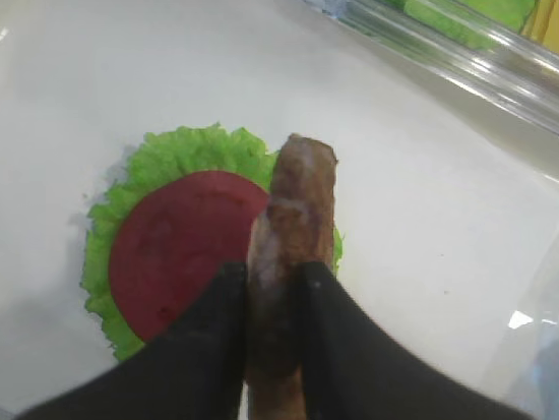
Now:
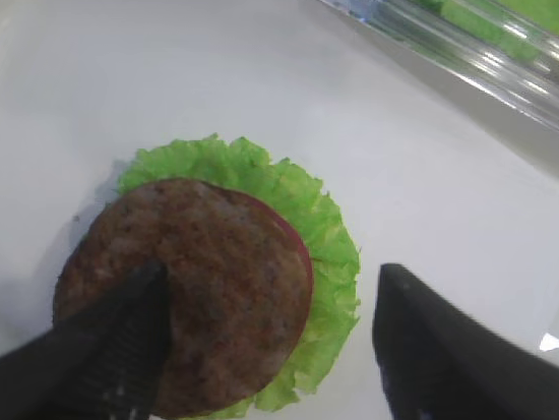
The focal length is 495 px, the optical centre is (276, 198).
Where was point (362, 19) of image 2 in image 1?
[334, 17]
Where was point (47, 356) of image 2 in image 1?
on the gripper
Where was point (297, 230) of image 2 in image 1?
hidden
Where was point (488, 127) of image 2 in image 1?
[456, 116]
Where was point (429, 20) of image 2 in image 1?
[394, 17]
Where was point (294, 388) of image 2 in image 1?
hidden
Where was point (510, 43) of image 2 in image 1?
[470, 36]
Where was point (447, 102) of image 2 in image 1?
[417, 93]
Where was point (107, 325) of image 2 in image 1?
on the gripper
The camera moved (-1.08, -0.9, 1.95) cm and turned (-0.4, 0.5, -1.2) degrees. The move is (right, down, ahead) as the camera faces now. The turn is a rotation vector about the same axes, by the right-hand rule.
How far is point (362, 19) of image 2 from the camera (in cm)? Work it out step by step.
In image 1: (334, 17)
Lens distortion: small
Corrected for the turn = (334, 17) rotated by (0.4, -0.5, 1.2) degrees = (334, 14)
Disparity in x = 334 - 362 = -28 px
Pixels from centre = 334 - 276 = 58 px
Depth = (focal length * move right - pixels from centre * move ahead) / disparity = (495 * (-1.08) - 58 * 1.95) / (-28) = (-534.6 - 113.1) / (-28) = -647.7 / (-28) = 23.1 cm
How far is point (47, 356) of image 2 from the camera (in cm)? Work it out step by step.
In image 1: it moves with the camera, so can't triangulate
Depth by eye: about 7.4 cm
